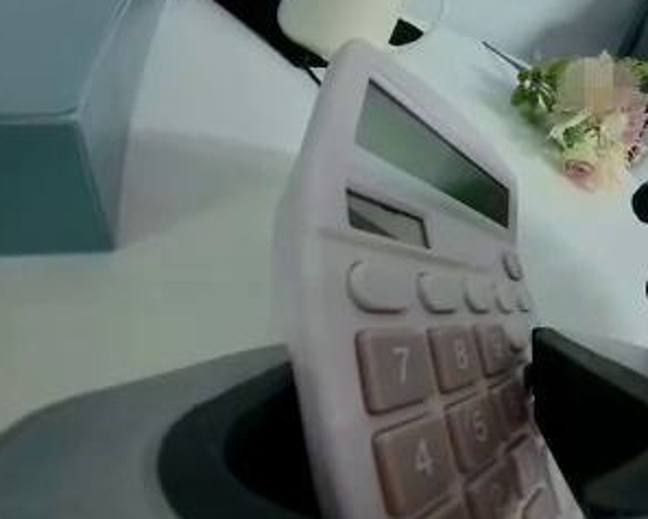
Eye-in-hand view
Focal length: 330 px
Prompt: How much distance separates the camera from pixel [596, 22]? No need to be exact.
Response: Roughly 41 cm.

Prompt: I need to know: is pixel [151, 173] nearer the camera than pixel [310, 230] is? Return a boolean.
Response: False

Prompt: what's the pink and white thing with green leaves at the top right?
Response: A bunch of flowers

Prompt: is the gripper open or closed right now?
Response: Partly open, around an object

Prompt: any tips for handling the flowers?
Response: Grip gently, avoid crushing the petals

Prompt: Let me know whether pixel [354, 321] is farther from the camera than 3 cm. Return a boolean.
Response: True

